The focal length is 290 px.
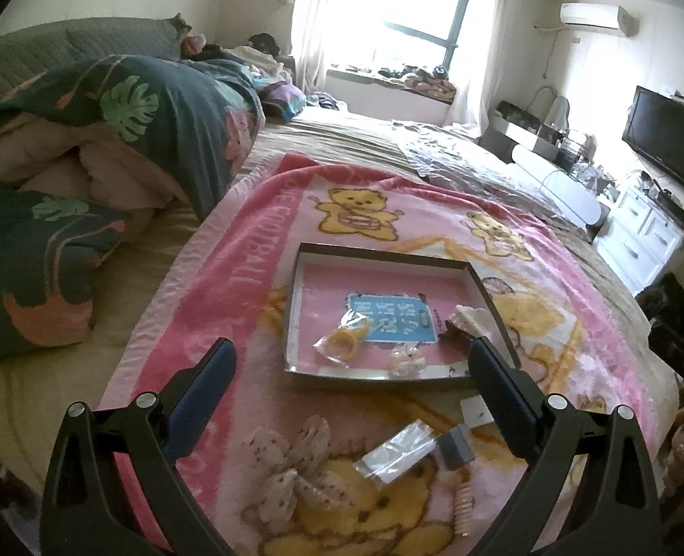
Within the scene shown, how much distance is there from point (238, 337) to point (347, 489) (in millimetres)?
219

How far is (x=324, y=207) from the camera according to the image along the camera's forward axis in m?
0.594

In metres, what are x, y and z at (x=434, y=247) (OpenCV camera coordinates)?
(0.188, -0.061, 0.560)

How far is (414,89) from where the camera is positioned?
2300 millimetres

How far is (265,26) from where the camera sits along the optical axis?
5.841 ft

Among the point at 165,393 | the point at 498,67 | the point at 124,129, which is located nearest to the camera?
the point at 165,393

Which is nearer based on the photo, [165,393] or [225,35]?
[165,393]

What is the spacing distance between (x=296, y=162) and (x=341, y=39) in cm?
250.3

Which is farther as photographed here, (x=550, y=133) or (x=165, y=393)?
(x=550, y=133)

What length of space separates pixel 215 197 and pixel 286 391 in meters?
0.355

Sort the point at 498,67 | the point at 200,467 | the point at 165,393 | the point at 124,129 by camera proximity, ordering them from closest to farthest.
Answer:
the point at 165,393, the point at 200,467, the point at 124,129, the point at 498,67

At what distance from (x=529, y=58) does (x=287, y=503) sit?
11.515 ft

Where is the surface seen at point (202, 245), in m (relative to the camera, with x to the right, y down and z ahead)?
(-0.227, -0.050, 0.425)

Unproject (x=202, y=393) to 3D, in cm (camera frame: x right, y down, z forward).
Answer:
(-4.7, 4.0, 8.3)

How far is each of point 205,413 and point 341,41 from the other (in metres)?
3.150

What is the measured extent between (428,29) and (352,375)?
3.589 metres

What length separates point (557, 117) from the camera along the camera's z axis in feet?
5.949

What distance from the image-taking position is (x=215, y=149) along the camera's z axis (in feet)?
1.387

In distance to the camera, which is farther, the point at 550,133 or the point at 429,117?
the point at 429,117

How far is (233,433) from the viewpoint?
241 mm

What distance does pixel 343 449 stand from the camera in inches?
9.79

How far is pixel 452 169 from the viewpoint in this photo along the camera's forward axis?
0.975 meters

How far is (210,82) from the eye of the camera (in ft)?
1.321
